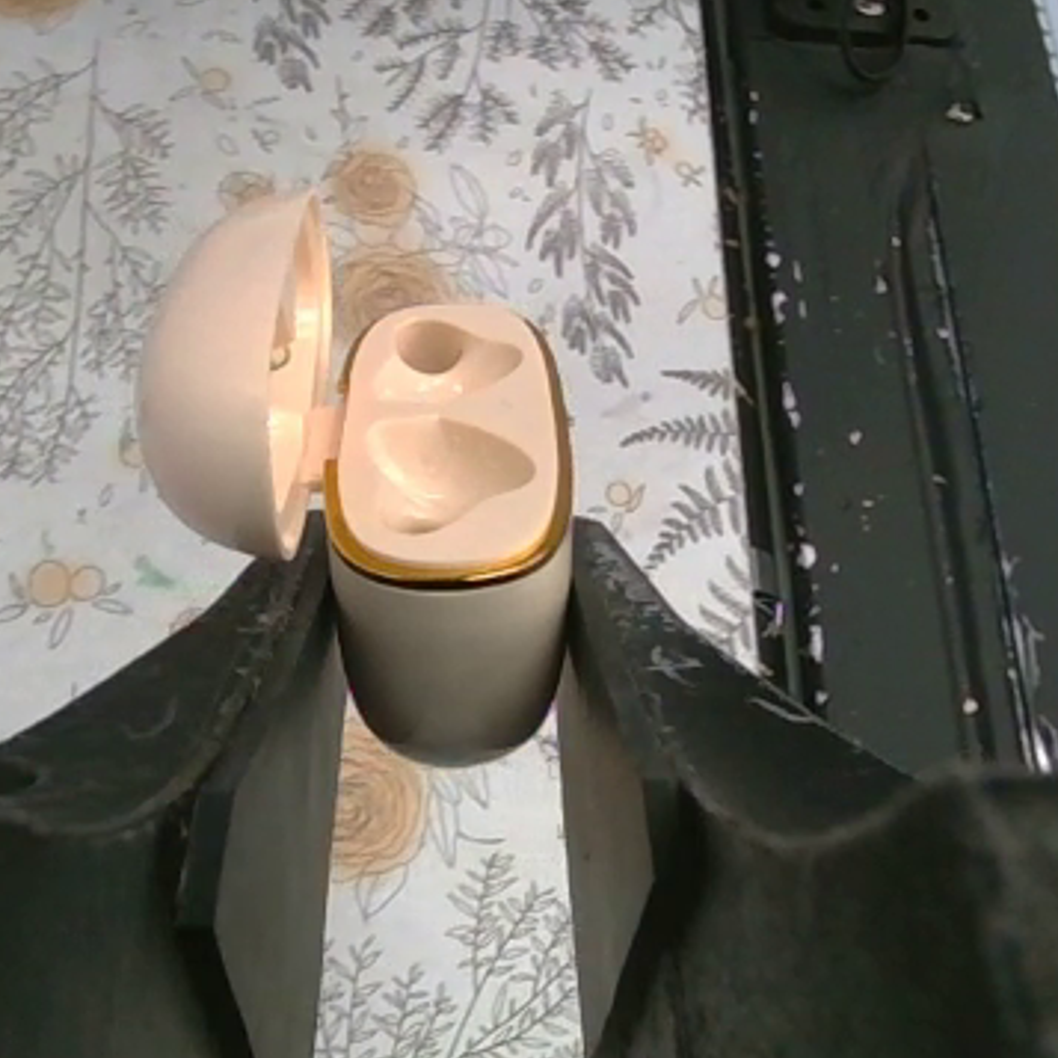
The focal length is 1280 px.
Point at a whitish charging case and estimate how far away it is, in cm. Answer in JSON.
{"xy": [431, 460], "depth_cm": 12.4}
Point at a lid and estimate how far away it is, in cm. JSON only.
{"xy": [238, 336], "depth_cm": 11.8}
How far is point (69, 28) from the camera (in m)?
0.418
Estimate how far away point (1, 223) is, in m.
0.385
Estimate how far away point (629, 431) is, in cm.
38.5
